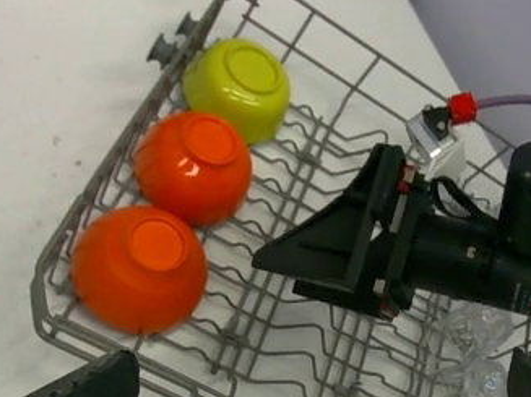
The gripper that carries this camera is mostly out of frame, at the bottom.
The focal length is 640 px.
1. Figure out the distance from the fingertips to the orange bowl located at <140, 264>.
approx 371 mm
